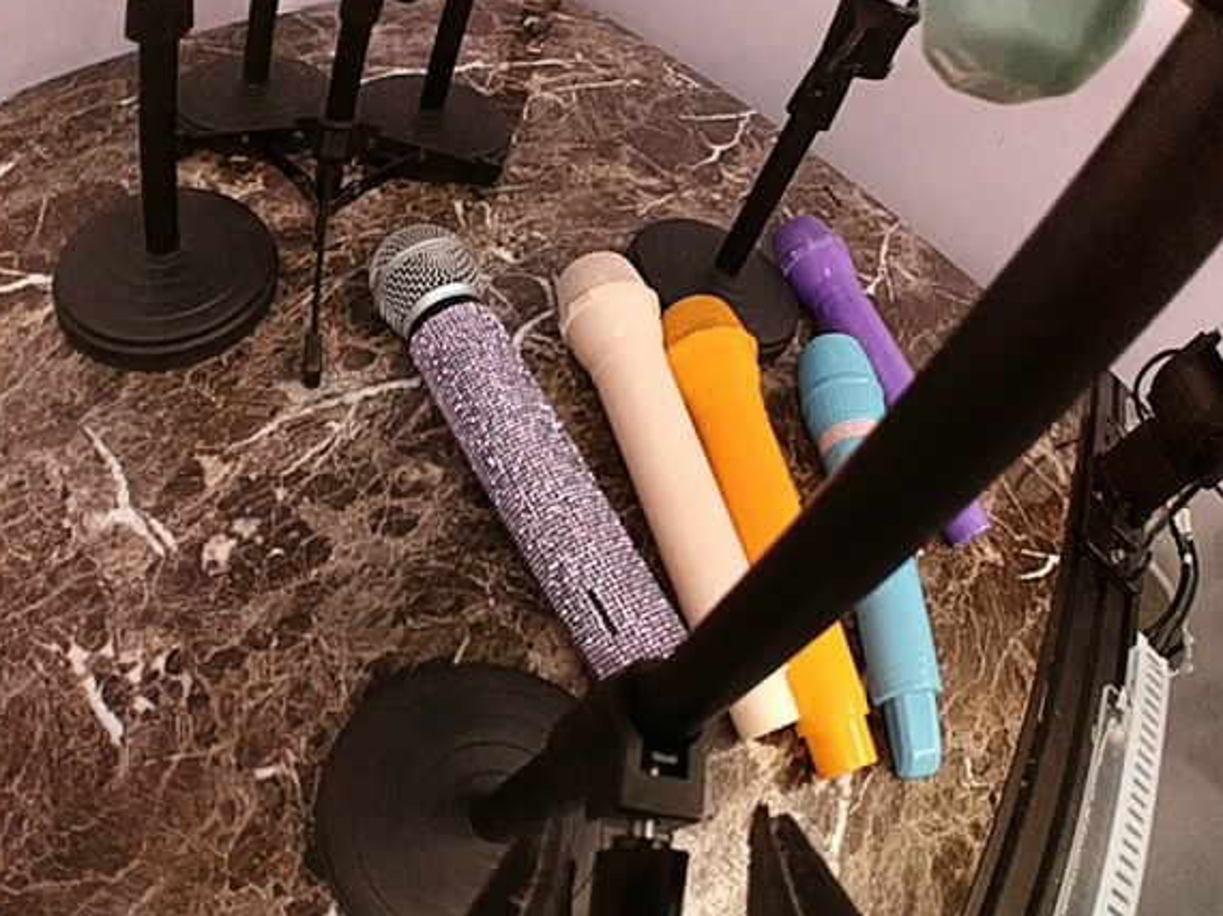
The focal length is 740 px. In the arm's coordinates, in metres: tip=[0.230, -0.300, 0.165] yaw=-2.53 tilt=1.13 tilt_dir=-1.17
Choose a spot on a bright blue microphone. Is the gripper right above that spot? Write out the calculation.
Bright blue microphone: pixel (840, 387)
Going straight down, the gripper lands at: (635, 857)
Offset right in the image ≈ 0.155 m
Offset up in the image ≈ 0.243 m
Image right, in the arm's axes = (cos(yaw), sin(yaw)) = (cos(-2.53), sin(-2.53)) = (-0.819, -0.574)
Image up, in the arm's axes = (-sin(yaw), cos(yaw)) = (0.574, -0.819)
Move = offset right × image right + offset up × image up = 0.155 × (-0.819, -0.574) + 0.243 × (0.574, -0.819) = (0.013, -0.288) m
Target = tip + move = (0.230, -0.300) + (0.013, -0.288) = (0.243, -0.588) m
Distance to move = √(0.013² + (-0.288)²) = 0.288 m
Lined up (within 0.02 m)? 0.288 ≥ 0.02, so no
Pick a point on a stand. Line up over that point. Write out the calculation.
Stand: pixel (683, 254)
Going straight down, the gripper lands at: (635, 857)
Offset right in the image ≈ 0.077 m
Offset up in the image ≈ 0.337 m
Image right, in the arm's axes = (cos(yaw), sin(yaw)) = (cos(-2.53), sin(-2.53)) = (-0.819, -0.574)
Image up, in the arm's axes = (-sin(yaw), cos(yaw)) = (0.574, -0.819)
Move = offset right × image right + offset up × image up = 0.077 × (-0.819, -0.574) + 0.337 × (0.574, -0.819) = (0.130, -0.320) m
Target = tip + move = (0.230, -0.300) + (0.130, -0.320) = (0.360, -0.620) m
Distance to move = √(0.130² + (-0.320)²) = 0.345 m
Lined up already (within 0.02 m)? 0.345 ≥ 0.02, so no
